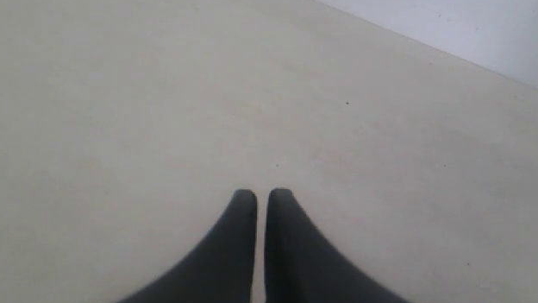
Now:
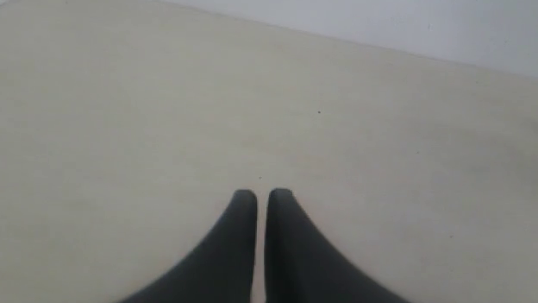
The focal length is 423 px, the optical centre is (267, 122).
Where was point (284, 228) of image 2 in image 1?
on the gripper
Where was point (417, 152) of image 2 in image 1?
[445, 164]
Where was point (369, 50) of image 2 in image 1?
[408, 42]
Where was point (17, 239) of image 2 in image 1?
[17, 191]
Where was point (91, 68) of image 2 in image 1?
[116, 15]
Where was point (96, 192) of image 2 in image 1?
[106, 152]
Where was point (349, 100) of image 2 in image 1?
[381, 95]
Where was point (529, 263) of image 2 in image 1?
out of view
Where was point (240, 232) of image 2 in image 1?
on the gripper
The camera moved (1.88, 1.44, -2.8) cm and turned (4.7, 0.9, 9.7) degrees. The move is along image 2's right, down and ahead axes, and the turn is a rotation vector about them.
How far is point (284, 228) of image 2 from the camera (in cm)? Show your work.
Same point in image 1: it moves with the camera, so can't triangulate
Depth by eye ≈ 9.1 cm
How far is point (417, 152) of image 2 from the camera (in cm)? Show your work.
Same point in image 1: (445, 164)
Lens distortion: small
Without the rotation = (445, 164) rotated by (-4.7, -0.9, -9.7) degrees = (446, 169)
Shift in x = 446 - 417 = 29 px
Pixels from centre = 446 - 267 = 179 px
Depth = (focal length * move right - pixels from centre * move ahead) / shift = (423 * 1.88 - 179 * (-2.8)) / 29 = (795.24 - (-501.2)) / 29 = 1296.44 / 29 = 44.7 cm
